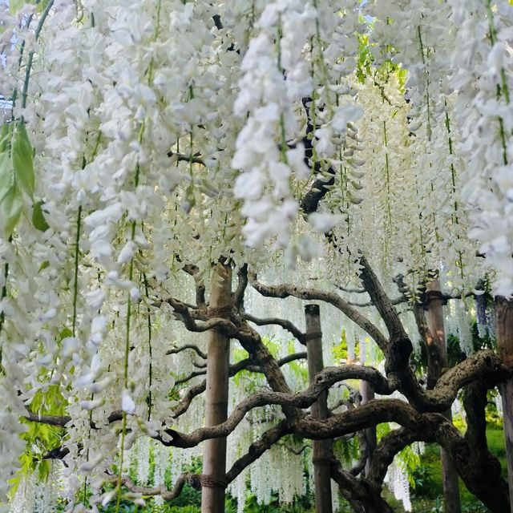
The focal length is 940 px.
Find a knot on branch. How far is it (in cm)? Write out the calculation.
Position in the image: (398, 354)
Opposite edges: (391, 371), (405, 337)
Span in the image = sqrt((405 - 391)^2 + (371 - 337)^2) = 37 px
Actual span: about 18.9 cm
Depth = focal length * actual span / span in the image = 940 * 18.9 / 37 = 480.2 cm
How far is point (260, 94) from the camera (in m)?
2.775
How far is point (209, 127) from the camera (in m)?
3.289
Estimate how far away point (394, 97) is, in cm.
563.4
